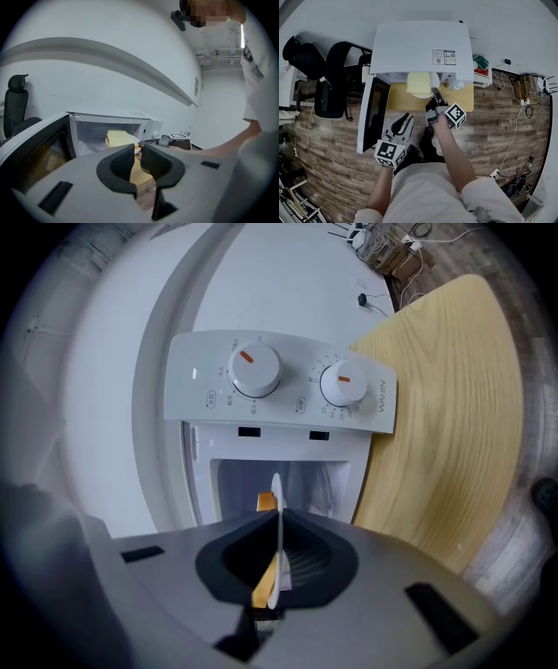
Q: depth from camera for point 267,412
A: Approx. 4.1 in
Q: depth from camera for point 377,426
A: Approx. 4.9 in
Q: depth from camera for point 202,351
A: Approx. 3.3 in
Q: depth from camera for point 292,426
A: Approx. 5.1 in
Q: depth from camera for point 220,419
A: Approx. 3.9 in
Q: depth from camera for point 361,495
A: Approx. 7.8 in
Q: Not the pixel distance, the real one: how far is point 202,351 from point 267,412?
A: Approx. 3.0 in
